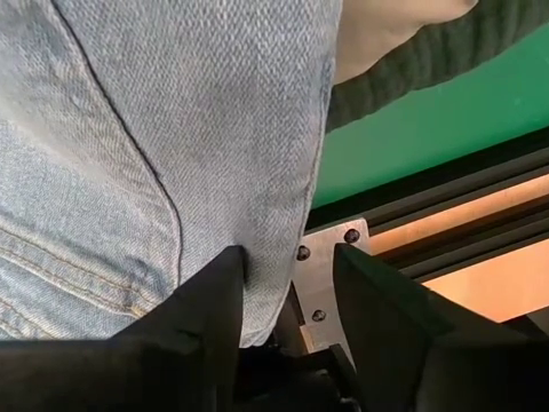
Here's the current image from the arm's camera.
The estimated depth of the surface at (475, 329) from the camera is 0.062 m.
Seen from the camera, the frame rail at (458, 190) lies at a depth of 0.241 m.
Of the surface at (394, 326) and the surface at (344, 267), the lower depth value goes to the surface at (394, 326).
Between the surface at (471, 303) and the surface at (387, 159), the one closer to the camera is the surface at (387, 159).
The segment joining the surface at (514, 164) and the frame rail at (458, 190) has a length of 0.037 m.
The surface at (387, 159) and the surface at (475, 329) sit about 0.174 m from each other.
